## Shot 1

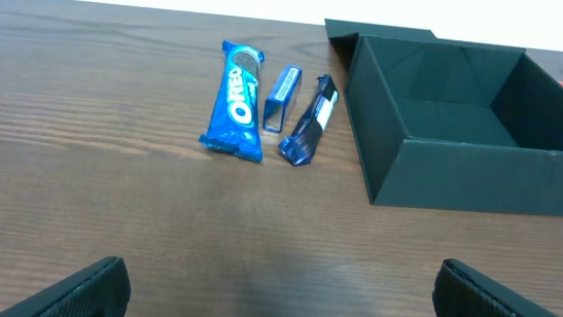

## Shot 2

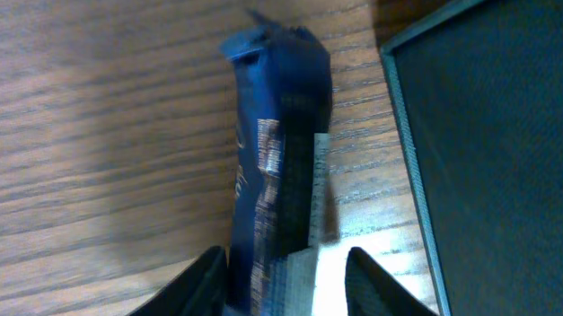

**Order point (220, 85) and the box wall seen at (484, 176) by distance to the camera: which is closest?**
The box wall seen at (484, 176).

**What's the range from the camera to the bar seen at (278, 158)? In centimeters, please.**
About 6.9 centimetres from the camera.

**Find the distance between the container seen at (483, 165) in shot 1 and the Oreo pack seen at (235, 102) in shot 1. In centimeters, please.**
It's about 22.1 centimetres.

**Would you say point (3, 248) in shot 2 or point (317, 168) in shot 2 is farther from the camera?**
Point (3, 248) in shot 2, I'd say.

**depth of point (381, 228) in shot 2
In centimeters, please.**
10.6 centimetres or so.

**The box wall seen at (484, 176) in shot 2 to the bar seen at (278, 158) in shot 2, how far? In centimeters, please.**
Approximately 5.1 centimetres.

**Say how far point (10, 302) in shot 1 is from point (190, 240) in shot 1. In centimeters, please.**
Around 11.7 centimetres, point to point.

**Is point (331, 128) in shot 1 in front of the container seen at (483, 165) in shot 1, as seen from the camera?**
no

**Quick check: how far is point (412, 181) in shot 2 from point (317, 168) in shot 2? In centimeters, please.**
It comes to 4.7 centimetres.

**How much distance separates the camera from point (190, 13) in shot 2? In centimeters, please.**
It's 9.1 centimetres away.

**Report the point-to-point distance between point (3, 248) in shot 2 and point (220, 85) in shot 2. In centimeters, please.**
My estimate is 9.3 centimetres.

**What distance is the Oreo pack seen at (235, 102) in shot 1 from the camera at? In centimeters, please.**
That's 32.6 centimetres.

